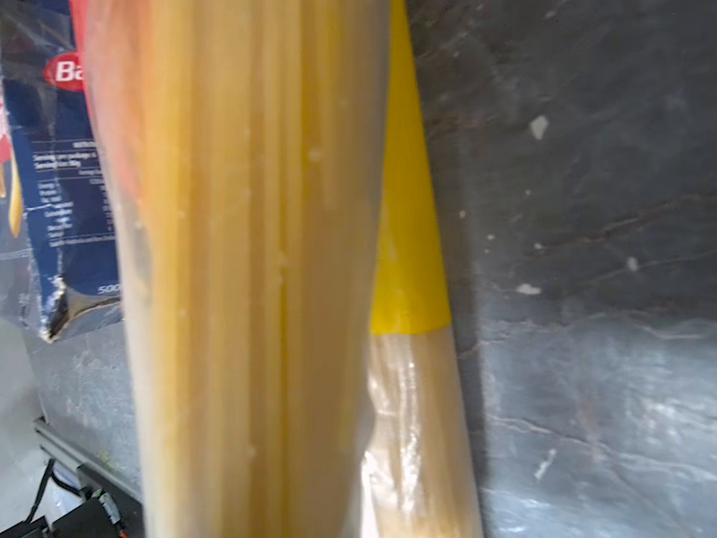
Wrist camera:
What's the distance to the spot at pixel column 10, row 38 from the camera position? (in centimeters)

13.6 centimeters

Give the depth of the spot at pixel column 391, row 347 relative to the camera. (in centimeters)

15.7 centimeters

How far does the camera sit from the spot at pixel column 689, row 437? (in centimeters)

14.2 centimeters

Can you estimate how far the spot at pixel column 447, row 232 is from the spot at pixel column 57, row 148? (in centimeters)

15.2 centimeters

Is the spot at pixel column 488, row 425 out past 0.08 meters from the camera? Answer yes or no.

yes

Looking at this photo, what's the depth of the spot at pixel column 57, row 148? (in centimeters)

14.2 centimeters

